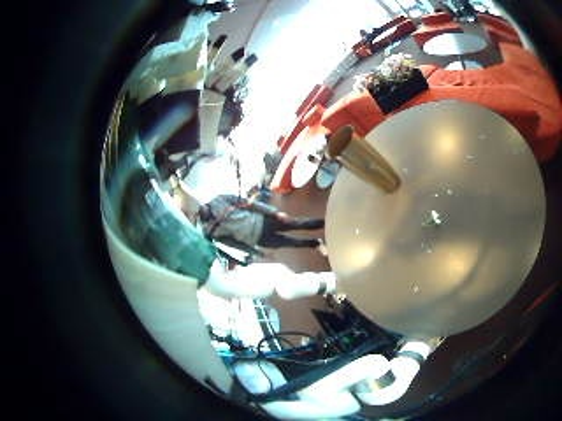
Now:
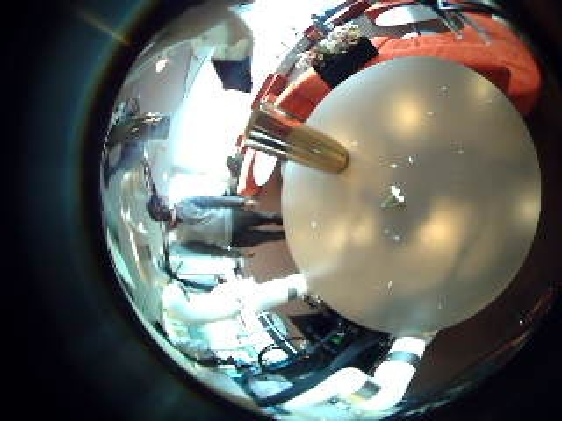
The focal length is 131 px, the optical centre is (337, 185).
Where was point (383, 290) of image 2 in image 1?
[408, 294]
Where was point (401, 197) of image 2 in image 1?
[438, 220]
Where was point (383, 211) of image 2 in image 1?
[422, 229]
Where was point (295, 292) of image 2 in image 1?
[325, 286]
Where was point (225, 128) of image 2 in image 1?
[268, 127]
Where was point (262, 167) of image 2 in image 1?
[302, 171]
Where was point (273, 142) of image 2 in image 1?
[354, 161]
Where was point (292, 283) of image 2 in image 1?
[323, 278]
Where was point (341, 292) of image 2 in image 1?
[369, 293]
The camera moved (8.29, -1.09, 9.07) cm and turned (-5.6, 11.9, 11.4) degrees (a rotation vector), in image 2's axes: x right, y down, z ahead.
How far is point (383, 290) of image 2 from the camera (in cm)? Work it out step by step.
Match in image 1: (408, 294)
Lens distortion: too large to triangulate
Depth ≈ 26.0 cm
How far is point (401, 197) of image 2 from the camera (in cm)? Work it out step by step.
Match in image 1: (438, 220)
Lens distortion: too large to triangulate
Depth ≈ 27.6 cm
